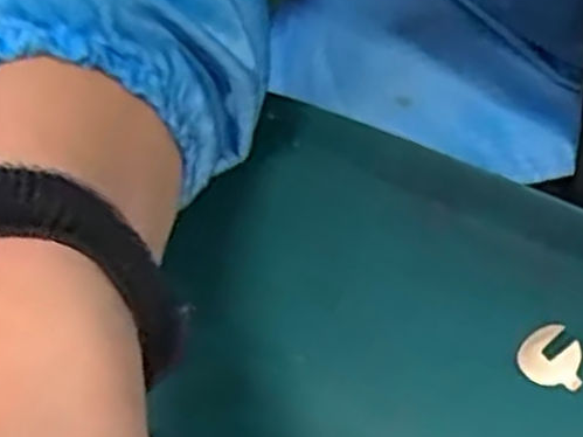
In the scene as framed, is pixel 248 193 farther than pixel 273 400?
Yes

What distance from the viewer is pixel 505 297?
26.8 cm

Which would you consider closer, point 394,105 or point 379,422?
point 379,422

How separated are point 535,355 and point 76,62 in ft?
0.474

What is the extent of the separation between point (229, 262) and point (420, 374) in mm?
69

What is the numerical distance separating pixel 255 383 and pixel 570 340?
91mm

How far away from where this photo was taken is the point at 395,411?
0.853 ft

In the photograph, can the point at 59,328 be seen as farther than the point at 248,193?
No

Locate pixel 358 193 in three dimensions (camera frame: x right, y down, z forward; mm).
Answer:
(22, -8, 300)

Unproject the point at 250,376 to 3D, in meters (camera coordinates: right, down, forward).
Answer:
(-0.011, 0.045, 0.271)

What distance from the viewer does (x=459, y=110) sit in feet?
1.601

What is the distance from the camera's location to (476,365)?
260mm

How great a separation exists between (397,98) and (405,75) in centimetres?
1.3

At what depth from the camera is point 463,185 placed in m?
0.299

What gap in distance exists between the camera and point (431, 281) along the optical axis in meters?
0.277

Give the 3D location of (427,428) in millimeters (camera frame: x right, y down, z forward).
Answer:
(38, 59, 256)

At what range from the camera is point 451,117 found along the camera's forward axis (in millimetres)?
489

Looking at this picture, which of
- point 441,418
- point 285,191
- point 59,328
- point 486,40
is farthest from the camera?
point 486,40

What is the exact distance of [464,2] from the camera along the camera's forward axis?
49.4 centimetres

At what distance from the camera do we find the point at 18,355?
0.167 metres

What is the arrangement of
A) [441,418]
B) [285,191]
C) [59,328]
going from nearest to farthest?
[59,328] < [441,418] < [285,191]

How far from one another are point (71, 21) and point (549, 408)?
16.2 centimetres
